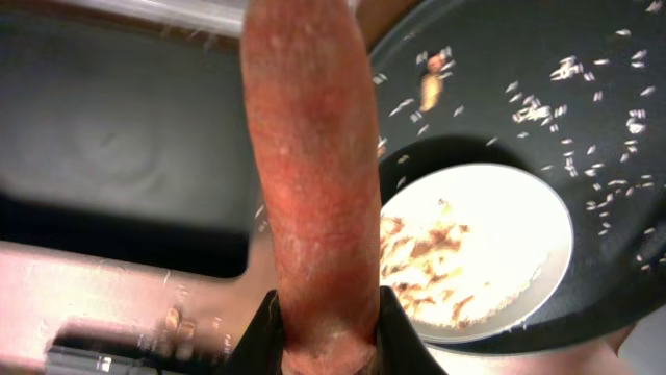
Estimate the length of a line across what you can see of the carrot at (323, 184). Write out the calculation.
Real span ≈ 2.6 cm
Edge pixels: (263, 191), (378, 179)
Span in pixels = √((378 − 263)² + (191 − 179)²) = 116 px
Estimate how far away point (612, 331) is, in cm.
33.4
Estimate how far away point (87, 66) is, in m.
0.258
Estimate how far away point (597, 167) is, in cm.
28.2
